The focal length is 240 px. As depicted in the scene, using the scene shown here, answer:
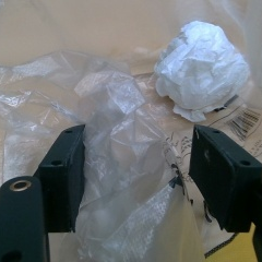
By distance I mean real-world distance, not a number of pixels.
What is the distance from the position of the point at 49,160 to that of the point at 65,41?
0.160 metres

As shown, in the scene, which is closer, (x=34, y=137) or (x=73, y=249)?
(x=73, y=249)

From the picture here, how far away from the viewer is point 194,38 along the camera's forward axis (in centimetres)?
13.7

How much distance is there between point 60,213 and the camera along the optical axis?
0.073 m

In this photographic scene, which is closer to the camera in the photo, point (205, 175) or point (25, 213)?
point (25, 213)

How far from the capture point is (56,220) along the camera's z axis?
0.241ft

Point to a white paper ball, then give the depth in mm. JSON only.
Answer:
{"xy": [203, 73], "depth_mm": 139}

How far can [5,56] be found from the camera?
0.611ft

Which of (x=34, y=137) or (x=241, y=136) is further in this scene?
(x=241, y=136)

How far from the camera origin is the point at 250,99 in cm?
17.7

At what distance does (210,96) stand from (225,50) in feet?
0.088

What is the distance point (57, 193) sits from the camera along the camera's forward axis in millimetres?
72

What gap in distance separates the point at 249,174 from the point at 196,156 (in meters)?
0.030

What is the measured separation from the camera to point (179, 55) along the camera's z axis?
138 mm

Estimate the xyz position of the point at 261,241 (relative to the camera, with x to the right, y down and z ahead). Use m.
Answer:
(0.037, 0.032, 0.070)

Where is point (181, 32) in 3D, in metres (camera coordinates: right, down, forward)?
(0.030, -0.058, 0.142)

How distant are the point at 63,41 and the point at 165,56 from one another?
0.107 metres

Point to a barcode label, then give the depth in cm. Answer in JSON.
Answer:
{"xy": [247, 116], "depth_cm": 17.1}

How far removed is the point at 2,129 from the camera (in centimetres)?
14.5
